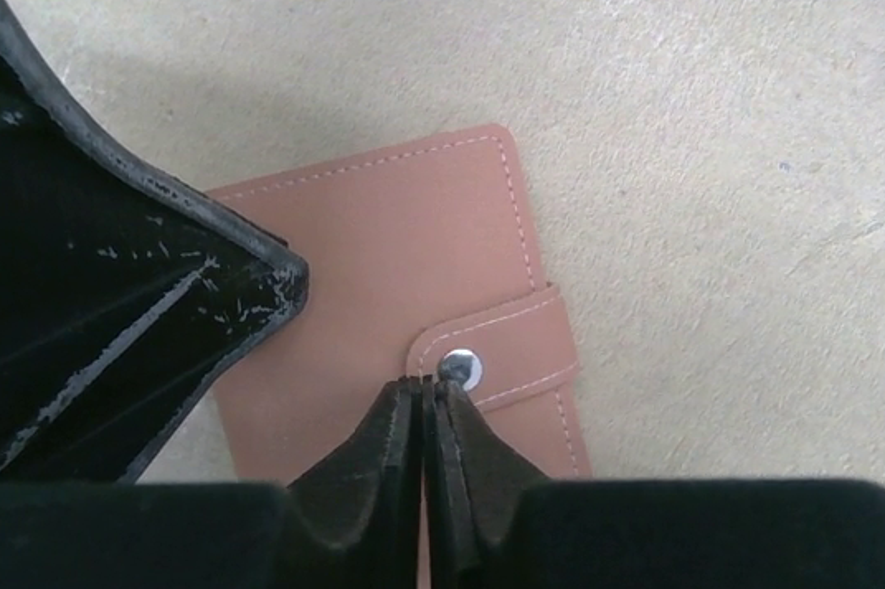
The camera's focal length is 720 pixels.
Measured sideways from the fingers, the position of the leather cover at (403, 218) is 0.5cm to the left.
